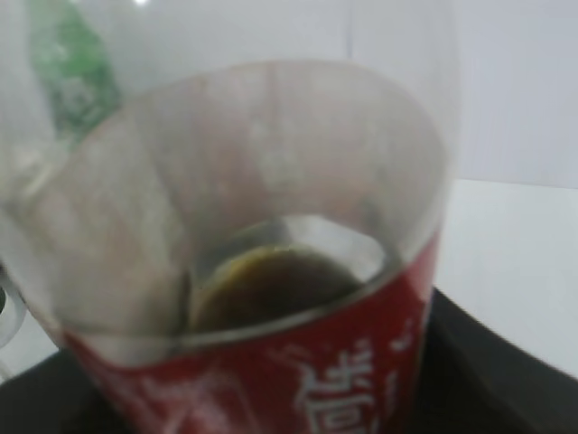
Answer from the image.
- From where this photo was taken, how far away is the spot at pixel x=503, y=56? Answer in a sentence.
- In this image, the depth of the spot at pixel x=503, y=56 is roughly 0.347 meters.
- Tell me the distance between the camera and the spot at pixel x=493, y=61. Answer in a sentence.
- In camera coordinates, the spot at pixel x=493, y=61 has a depth of 0.351 meters.
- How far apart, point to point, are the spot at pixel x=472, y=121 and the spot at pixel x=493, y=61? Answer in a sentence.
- A straight line from the spot at pixel x=472, y=121 to the spot at pixel x=493, y=61 would be 0.052 meters long.
